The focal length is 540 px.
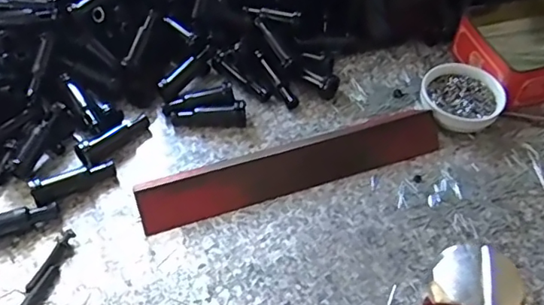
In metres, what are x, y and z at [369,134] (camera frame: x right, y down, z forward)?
(0.085, -0.016, 0.466)

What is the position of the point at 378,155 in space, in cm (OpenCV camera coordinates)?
(9.3, 0.3, 46.9)

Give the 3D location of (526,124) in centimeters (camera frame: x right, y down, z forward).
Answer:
(23.8, -2.6, 50.2)

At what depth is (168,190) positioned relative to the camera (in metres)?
0.423

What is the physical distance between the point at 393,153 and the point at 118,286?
0.252 meters

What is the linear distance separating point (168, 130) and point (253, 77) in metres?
0.097

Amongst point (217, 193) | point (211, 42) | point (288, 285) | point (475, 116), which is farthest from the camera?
point (211, 42)

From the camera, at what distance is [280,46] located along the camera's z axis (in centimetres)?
51.3

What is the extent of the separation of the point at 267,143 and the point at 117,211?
141 mm

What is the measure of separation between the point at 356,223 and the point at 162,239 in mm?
153

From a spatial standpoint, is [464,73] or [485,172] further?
[464,73]

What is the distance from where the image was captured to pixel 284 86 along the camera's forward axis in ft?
1.665

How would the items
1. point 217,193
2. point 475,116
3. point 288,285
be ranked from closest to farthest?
point 288,285
point 217,193
point 475,116

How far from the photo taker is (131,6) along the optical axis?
52.7 cm

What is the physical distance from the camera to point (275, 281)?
1.298 ft

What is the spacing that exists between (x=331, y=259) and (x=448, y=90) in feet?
0.681

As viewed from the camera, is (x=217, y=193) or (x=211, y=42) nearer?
(x=217, y=193)

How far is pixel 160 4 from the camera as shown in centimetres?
53.5

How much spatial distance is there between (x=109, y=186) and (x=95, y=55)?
131mm

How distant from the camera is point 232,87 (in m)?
0.520

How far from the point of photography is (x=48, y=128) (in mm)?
454

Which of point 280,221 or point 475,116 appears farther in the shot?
point 475,116

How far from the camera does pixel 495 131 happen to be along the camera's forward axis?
0.495m
